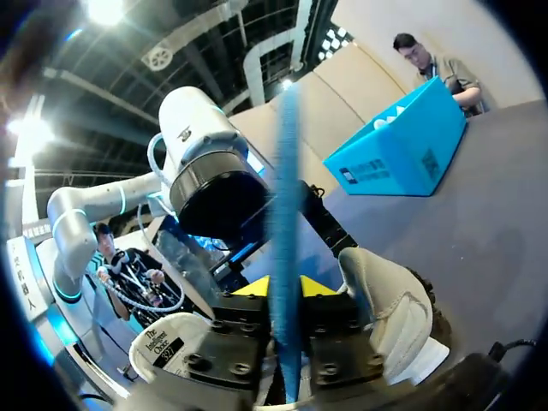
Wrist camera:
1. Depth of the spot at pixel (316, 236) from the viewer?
1.7 feet
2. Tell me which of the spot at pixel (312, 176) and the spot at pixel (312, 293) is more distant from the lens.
the spot at pixel (312, 176)
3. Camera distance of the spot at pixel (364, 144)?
1.0 feet
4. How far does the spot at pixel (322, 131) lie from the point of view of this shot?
6.9 feet
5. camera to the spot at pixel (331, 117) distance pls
6.8 feet
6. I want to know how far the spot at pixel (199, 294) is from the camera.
7.5 feet
